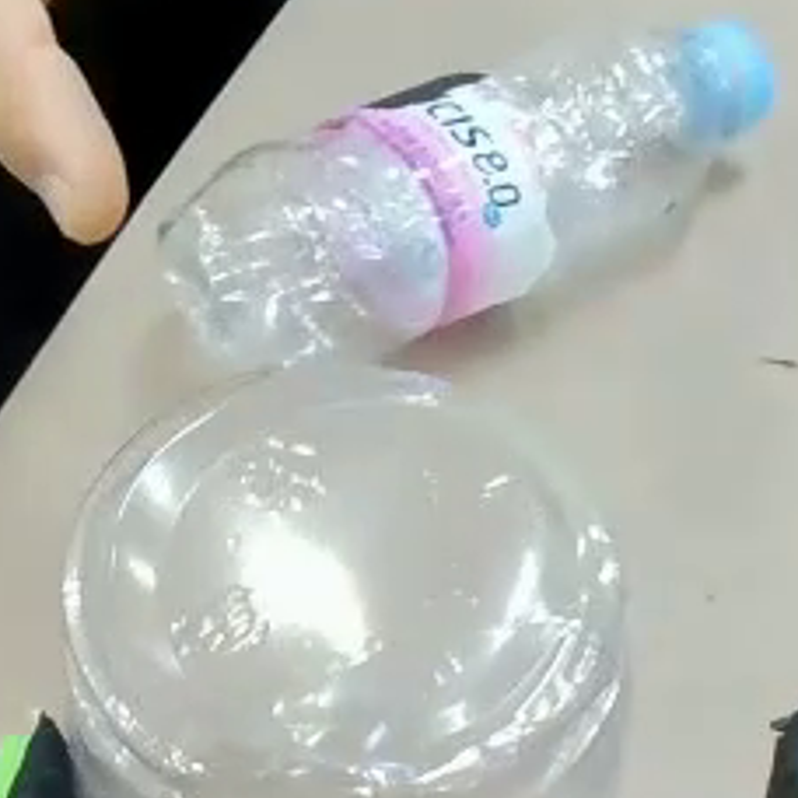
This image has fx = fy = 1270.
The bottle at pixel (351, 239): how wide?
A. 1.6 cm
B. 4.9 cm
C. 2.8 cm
B
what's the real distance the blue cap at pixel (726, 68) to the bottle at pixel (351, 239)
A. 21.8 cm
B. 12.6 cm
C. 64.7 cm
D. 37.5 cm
B
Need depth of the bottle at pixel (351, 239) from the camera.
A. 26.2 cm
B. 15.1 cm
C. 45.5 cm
A
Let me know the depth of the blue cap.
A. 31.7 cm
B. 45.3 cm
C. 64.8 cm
A
